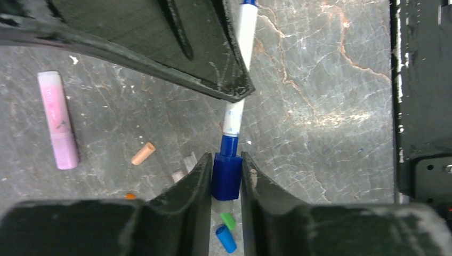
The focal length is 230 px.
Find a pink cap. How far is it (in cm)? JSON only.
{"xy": [65, 152], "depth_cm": 27.5}
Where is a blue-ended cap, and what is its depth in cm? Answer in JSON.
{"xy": [223, 233], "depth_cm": 28.5}
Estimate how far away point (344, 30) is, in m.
0.239
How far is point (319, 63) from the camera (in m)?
0.247
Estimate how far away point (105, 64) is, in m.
0.267
